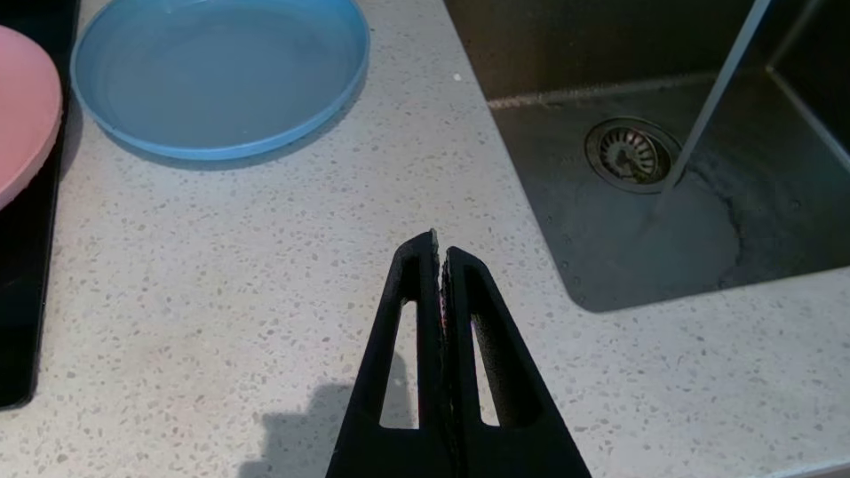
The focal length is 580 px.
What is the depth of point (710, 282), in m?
0.59
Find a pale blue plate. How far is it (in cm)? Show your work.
Location: (221, 54)
Endpoints: (74, 85), (368, 36)
Apparent size = sqrt((368 - 74)^2 + (85 - 36)^2) = 298 px
Actual size ≈ 19.2 cm
Depth = focal length * actual size / apparent size = 580 * 19.2 / 298 = 37.4 cm
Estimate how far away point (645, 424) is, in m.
0.28
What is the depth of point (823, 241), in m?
0.61
